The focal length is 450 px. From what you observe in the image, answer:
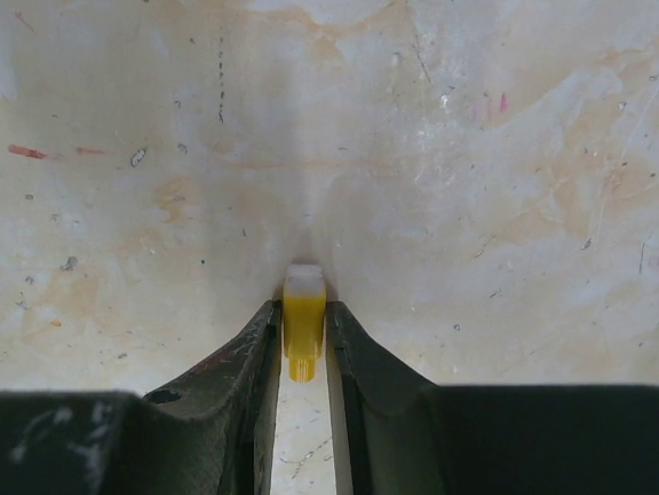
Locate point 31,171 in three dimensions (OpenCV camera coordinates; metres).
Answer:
(-0.084, -0.022, 0.124)

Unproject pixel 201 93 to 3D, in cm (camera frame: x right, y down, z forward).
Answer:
(-3.4, -4.1, 11.9)

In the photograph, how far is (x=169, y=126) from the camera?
12.2 cm

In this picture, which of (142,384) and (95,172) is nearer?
(95,172)

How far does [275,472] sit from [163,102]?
0.492ft

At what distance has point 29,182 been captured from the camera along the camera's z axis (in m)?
0.125

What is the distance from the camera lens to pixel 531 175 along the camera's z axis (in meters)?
0.137

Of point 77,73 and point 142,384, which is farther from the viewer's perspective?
point 142,384

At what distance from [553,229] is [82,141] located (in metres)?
0.145

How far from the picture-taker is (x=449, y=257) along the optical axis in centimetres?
14.7

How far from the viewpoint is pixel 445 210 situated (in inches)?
5.50

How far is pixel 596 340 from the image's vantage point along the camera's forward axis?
0.168 m

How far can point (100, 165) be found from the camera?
0.125 meters

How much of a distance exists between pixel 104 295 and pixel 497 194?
12.8cm

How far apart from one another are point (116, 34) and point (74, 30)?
1.0cm

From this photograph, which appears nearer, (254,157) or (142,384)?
(254,157)

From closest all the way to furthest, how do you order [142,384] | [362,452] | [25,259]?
[362,452], [25,259], [142,384]

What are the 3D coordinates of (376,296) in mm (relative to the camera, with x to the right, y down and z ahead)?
(16, 16, 151)

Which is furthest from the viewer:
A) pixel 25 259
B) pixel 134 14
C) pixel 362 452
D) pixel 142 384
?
pixel 142 384

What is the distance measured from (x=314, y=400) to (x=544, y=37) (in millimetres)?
139

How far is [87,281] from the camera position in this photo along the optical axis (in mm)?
140

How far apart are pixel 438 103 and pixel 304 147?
3.9 centimetres

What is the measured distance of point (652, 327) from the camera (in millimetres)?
167
